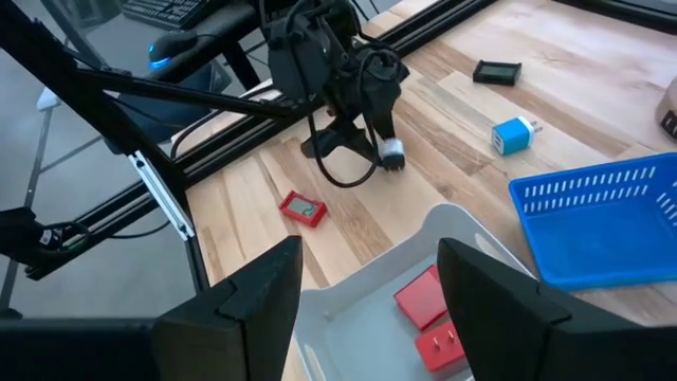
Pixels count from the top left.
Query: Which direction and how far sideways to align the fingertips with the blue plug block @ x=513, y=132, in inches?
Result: right by 8.1 in
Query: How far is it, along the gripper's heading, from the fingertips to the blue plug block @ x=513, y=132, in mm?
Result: 327 mm
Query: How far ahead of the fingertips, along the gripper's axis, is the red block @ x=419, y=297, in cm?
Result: 19.0 cm
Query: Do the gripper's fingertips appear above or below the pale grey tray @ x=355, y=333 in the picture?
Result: above
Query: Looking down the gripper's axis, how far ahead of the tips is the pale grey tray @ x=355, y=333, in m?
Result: 0.191 m
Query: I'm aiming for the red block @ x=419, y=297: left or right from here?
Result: right
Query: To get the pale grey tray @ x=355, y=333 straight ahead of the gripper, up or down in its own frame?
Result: down
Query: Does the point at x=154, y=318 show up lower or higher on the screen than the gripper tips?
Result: lower
